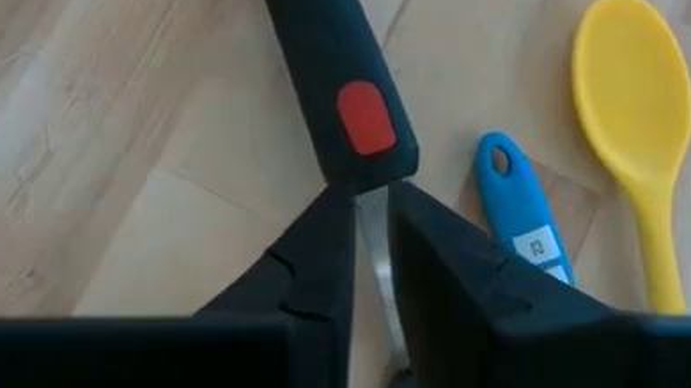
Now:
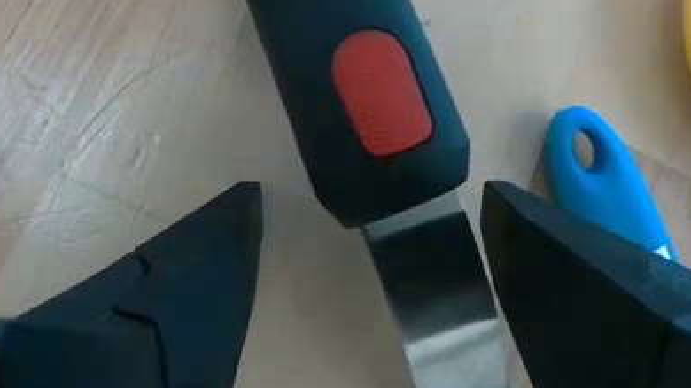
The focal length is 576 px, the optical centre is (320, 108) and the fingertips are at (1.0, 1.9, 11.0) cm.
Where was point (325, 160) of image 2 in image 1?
[330, 158]
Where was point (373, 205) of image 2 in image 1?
[359, 184]
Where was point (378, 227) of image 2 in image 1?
[361, 198]
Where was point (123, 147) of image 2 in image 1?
[198, 148]
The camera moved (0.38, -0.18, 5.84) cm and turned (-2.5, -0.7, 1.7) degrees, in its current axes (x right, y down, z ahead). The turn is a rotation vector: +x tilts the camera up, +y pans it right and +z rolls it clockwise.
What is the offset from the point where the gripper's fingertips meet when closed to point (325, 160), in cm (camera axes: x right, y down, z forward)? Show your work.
In image 1: (330, 158)
Lens distortion: small
Without the rotation = (330, 158) rotated by (2.5, 0.7, -1.7) degrees = (338, 132)
Parallax in y = 132 - 160 = -28 px
Pixels from centre = 132 - 108 = 24 px
Depth = (focal length * move down - pixels from centre * move ahead) / parallax = (576 * (-0.18) - 24 * 5.84) / (-28) = (-103.68 - 140.16) / (-28) = -243.84 / (-28) = 8.7 cm
Right of the camera = (x - centre x) * depth / focal length = (325 - 320) * 8.7 / 576 = 0.1 cm
Down from the camera = (y - centre y) * depth / focal length = (160 - 108) * 8.7 / 576 = 0.8 cm
Offset = (right, down, depth) - fingertips = (0.1, 0.8, 8.7) - (1.0, 1.9, 11.0) = (-0.9, -1.1, -2.3) cm
Between the fingers? no
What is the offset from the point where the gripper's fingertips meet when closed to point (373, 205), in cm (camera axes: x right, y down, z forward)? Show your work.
In image 1: (359, 184)
Lens distortion: small
Without the rotation = (359, 184) rotated by (2.5, 0.7, -1.7) degrees = (368, 157)
Parallax in y = 157 - 205 = -48 px
Pixels from centre = 157 - 108 = 49 px
Depth = (focal length * move down - pixels from centre * move ahead) / parallax = (576 * (-0.18) - 49 * 5.84) / (-48) = (-103.68 - 286.16) / (-48) = -389.84 / (-48) = 8.1 cm
Right of the camera = (x - centre x) * depth / focal length = (373 - 320) * 8.1 / 576 = 0.7 cm
Down from the camera = (y - centre y) * depth / focal length = (205 - 108) * 8.1 / 576 = 1.4 cm
Offset = (right, down, depth) - fingertips = (0.7, 1.4, 8.1) - (1.0, 1.9, 11.0) = (-0.3, -0.5, -2.9) cm
Between the fingers? maybe
